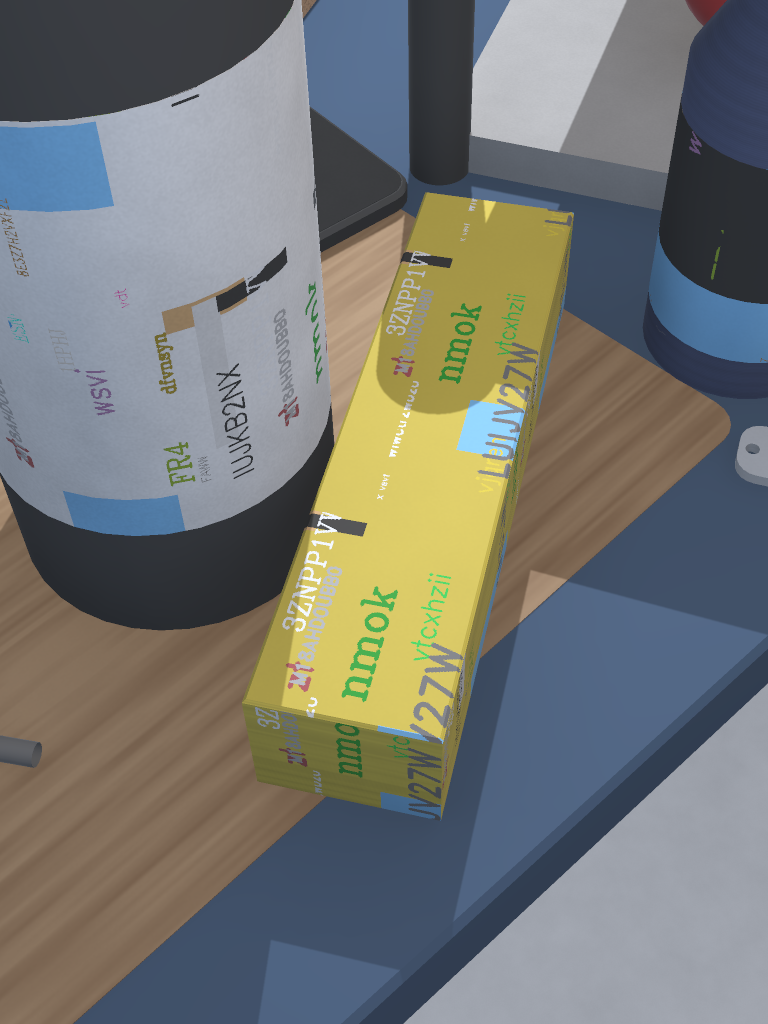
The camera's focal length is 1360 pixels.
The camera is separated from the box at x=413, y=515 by 32.7 cm.
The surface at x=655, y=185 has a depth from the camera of 44.9 cm.
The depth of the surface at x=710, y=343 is 38.7 cm.
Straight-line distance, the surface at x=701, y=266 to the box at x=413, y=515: 11.4 cm.
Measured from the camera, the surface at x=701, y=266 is 37.1 cm away.
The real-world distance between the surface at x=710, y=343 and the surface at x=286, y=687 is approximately 17.0 cm.
